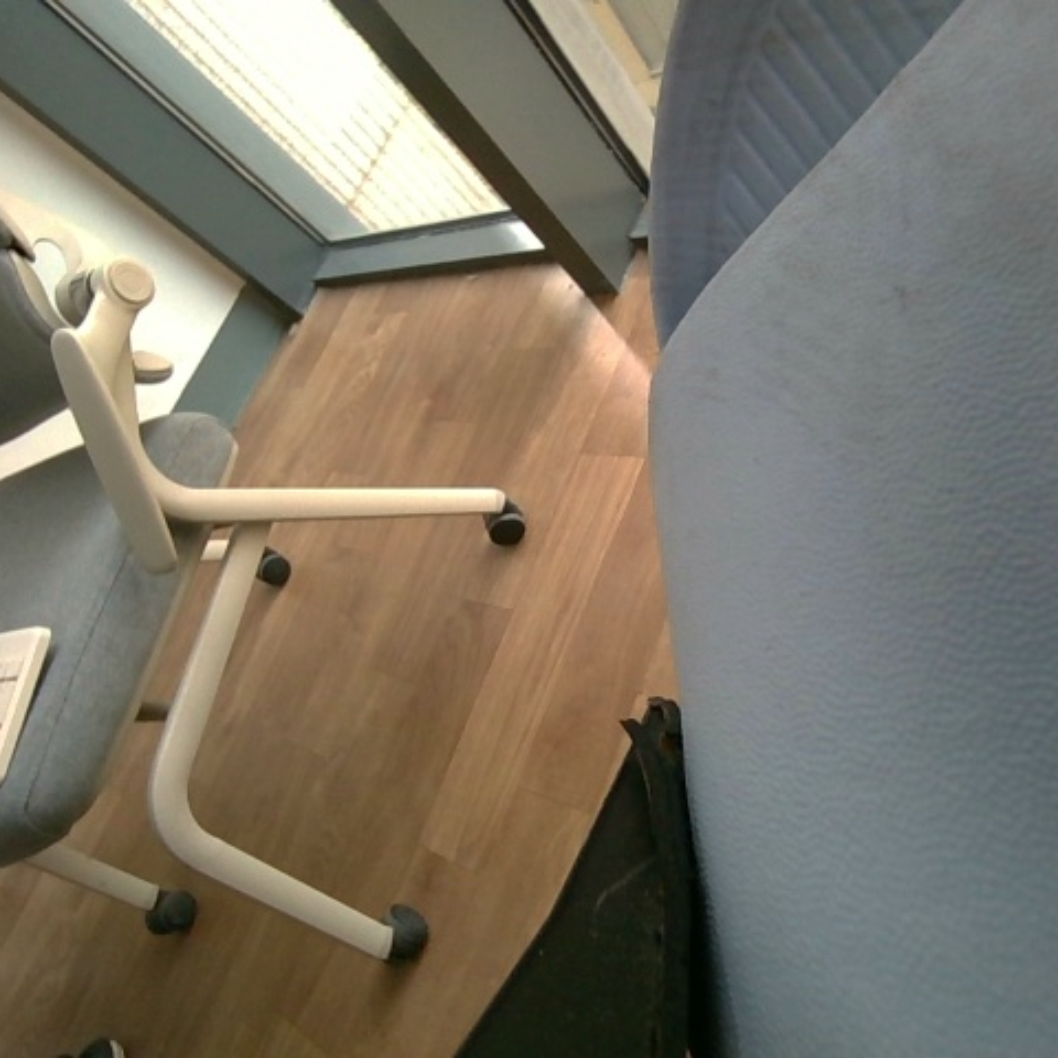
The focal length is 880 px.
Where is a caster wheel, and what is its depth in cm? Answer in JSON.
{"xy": [411, 926], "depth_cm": 88.1}
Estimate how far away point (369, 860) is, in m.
0.960
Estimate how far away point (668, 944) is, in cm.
6.4
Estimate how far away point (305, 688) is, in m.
1.173
